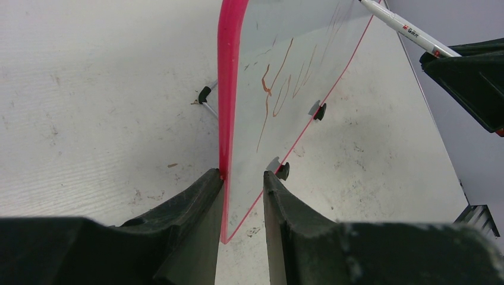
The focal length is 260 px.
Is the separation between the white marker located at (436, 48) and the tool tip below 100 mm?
No
